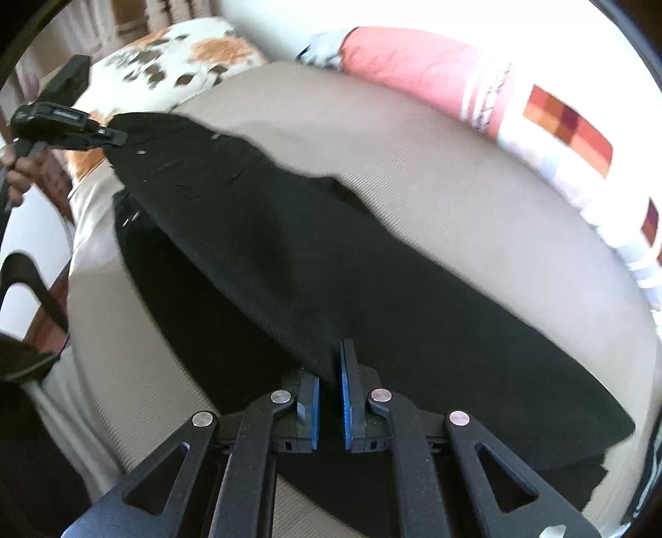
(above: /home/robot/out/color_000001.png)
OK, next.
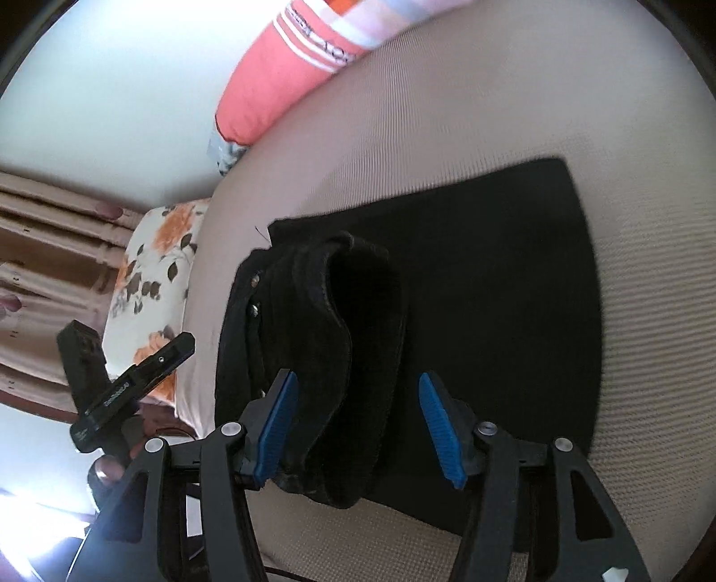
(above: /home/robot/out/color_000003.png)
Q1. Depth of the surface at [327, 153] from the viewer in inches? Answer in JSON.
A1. {"estimate_in": 11.2}

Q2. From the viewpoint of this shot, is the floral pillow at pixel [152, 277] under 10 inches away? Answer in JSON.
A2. {"estimate": false}

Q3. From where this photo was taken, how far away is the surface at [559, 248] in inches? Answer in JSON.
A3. {"estimate_in": 4.3}

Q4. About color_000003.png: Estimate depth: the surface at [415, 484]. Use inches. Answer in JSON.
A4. {"estimate_in": 5.3}

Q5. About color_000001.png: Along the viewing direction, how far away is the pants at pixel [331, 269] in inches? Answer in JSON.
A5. {"estimate_in": 7.7}

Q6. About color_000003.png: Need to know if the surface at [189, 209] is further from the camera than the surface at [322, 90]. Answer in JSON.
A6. {"estimate": true}

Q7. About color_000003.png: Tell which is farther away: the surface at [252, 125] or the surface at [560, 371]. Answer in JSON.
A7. {"estimate": "surface at [252, 125]"}

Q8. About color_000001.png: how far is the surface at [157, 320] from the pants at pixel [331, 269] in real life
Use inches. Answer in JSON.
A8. {"estimate_in": 6.9}

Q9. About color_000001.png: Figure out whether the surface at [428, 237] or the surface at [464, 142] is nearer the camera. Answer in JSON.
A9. {"estimate": "surface at [428, 237]"}

